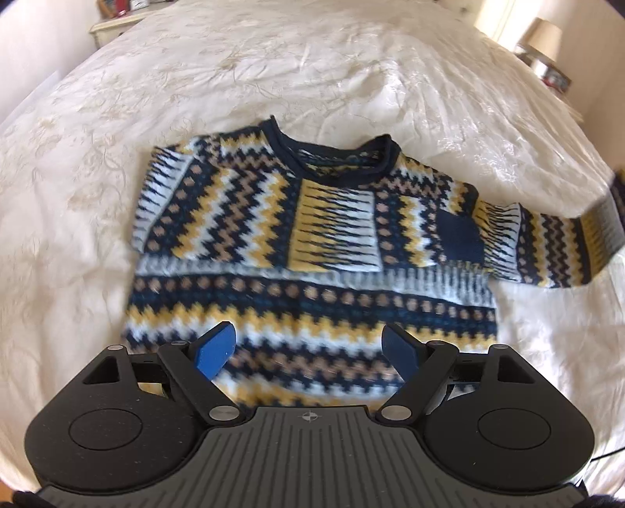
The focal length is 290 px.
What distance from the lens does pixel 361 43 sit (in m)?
0.61

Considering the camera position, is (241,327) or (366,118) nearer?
(241,327)

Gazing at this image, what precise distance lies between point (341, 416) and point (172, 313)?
0.726 ft

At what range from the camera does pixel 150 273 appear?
0.25 meters

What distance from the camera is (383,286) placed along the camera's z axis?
281mm

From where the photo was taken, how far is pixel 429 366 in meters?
0.08

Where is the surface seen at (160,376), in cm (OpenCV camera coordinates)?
(-5.1, 3.9, 8.4)

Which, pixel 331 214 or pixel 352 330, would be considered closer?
pixel 352 330

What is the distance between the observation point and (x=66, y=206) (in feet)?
0.90

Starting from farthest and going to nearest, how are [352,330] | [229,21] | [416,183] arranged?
[229,21] > [416,183] > [352,330]

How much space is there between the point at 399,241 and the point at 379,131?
19.7 cm

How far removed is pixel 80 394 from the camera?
0.179 ft

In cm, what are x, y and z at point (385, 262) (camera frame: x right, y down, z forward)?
(7.6, 0.1, 28.9)

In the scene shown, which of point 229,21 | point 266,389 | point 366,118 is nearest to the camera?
point 266,389

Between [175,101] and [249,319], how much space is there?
377 millimetres

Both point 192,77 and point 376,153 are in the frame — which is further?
point 192,77

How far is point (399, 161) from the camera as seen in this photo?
35.8 cm

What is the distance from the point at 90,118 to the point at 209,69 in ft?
0.80

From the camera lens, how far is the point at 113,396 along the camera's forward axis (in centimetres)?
5.8

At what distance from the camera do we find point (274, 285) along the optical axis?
0.878ft

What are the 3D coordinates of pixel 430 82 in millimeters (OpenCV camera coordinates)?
(283, -422, 552)

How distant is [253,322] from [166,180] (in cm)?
19.5

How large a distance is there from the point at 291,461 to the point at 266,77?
549mm
